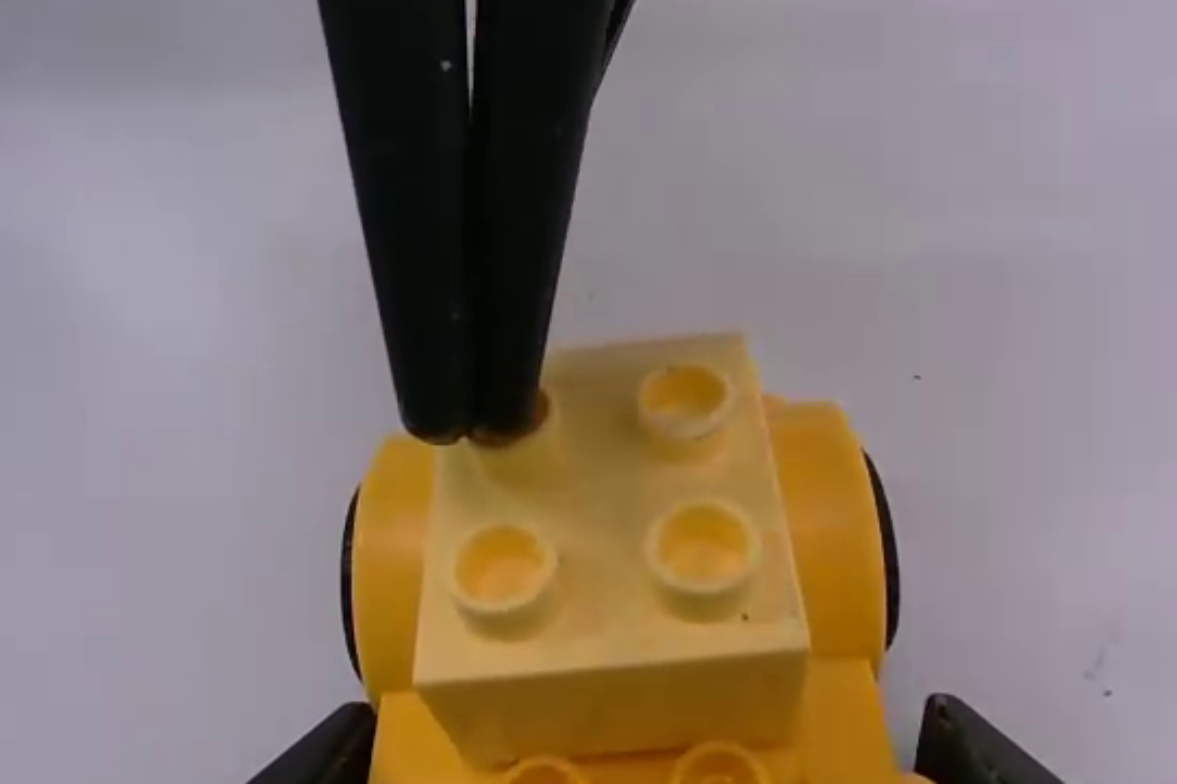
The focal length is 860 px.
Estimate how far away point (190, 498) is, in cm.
13.8
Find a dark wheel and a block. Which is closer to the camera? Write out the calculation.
Dark wheel: at (880, 494), depth: about 9.8 cm
Block: at (609, 602), depth: about 7.2 cm
Comparison: 7.2 < 9.8
Closer: block
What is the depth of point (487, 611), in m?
0.069
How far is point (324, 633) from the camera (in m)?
0.120
